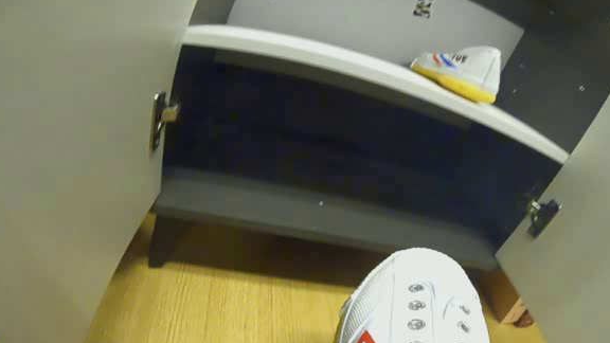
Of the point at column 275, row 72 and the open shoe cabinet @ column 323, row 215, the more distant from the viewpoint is the point at column 275, row 72.
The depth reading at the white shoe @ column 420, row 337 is 12.5 centimetres.
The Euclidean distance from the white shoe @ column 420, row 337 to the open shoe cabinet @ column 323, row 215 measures 29.0 centimetres.
